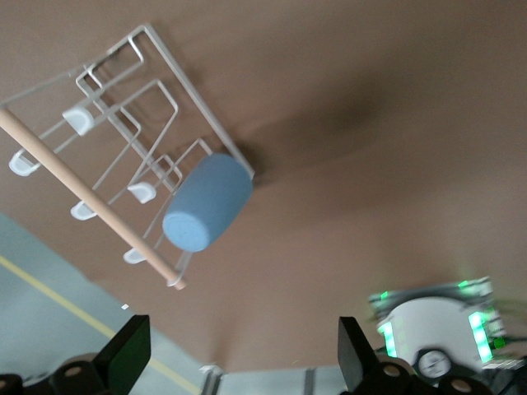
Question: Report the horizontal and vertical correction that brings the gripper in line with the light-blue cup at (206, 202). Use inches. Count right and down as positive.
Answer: [-2.0, -1.9]

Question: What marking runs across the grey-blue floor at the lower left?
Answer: A yellow stripe runs diagonally across it.

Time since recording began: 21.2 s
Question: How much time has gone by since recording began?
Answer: 21.2 s

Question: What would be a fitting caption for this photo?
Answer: A robot's wrist camera looks at a white wire rack on a brown surface.

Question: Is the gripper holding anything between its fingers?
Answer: No, there is nothing between the gripper's fingers.

